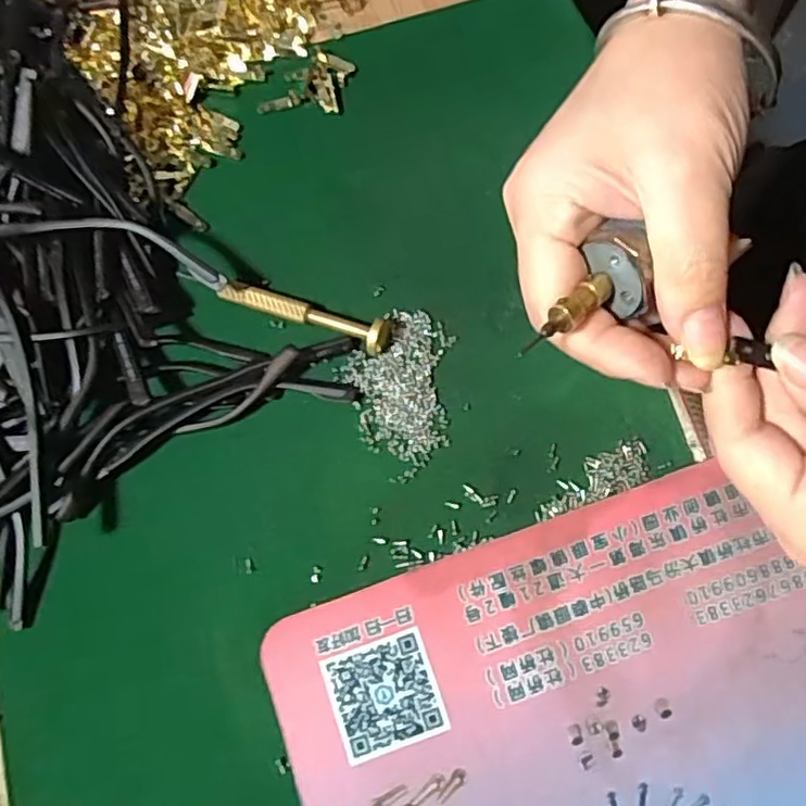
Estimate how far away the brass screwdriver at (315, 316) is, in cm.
27.9
